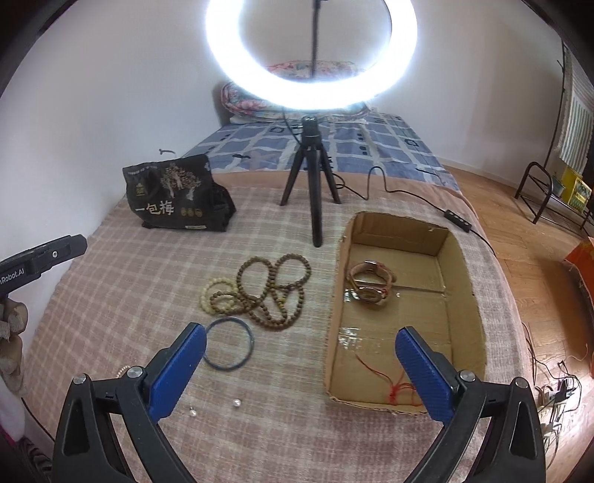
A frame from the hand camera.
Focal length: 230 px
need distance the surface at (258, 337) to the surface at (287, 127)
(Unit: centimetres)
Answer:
93.0
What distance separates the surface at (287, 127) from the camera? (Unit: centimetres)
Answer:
90.1
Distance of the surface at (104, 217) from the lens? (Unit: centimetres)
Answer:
47.6
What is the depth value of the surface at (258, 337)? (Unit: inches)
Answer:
10.5
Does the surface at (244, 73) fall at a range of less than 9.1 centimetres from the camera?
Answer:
no
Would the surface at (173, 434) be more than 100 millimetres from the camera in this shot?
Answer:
yes
